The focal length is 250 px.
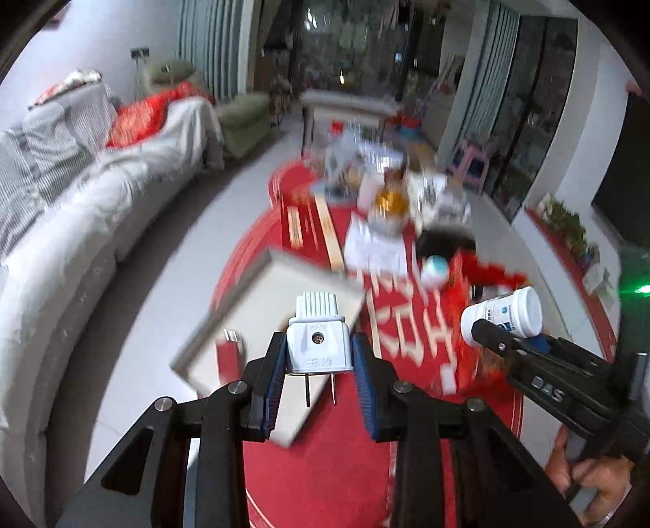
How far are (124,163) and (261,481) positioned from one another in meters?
1.172

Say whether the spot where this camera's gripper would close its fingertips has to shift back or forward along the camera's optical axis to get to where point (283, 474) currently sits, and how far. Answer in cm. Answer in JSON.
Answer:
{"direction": "forward", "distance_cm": 12.6}

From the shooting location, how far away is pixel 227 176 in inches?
61.88

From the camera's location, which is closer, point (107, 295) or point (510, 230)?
point (107, 295)

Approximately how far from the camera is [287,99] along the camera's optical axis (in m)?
2.832

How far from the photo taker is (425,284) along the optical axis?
1.682ft

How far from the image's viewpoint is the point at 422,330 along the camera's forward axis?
0.440 metres

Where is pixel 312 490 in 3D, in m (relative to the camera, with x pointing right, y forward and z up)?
(-0.009, 0.245, -0.286)

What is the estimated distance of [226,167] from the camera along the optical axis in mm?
1663

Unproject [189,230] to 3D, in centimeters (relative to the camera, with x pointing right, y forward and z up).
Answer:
(-67.8, 116.0, 24.3)

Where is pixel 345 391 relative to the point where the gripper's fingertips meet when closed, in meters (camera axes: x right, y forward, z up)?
(0.040, 0.220, -0.139)

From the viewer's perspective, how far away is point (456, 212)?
558mm

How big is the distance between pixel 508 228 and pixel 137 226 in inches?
99.89

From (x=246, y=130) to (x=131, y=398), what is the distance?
1.813 metres

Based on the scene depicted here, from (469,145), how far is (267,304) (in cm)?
238.1

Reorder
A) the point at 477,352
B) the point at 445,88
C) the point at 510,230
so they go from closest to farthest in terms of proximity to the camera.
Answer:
the point at 477,352, the point at 510,230, the point at 445,88

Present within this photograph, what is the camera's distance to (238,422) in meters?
0.060

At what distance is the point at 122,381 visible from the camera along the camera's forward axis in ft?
2.036

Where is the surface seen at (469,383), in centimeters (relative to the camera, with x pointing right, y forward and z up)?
(24.6, 32.8, -17.3)

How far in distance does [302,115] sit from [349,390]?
12.129ft

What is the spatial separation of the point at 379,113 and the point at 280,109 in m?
1.857

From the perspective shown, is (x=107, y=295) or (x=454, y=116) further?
(x=454, y=116)

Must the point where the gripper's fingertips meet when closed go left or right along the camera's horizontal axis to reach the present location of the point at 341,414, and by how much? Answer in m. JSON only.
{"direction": "right", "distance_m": 0.033}

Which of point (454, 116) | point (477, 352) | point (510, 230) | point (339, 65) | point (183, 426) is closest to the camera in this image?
point (183, 426)

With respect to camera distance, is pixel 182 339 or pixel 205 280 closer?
pixel 182 339

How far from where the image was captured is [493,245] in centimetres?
146.2

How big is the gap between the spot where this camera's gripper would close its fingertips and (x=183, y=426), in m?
0.085
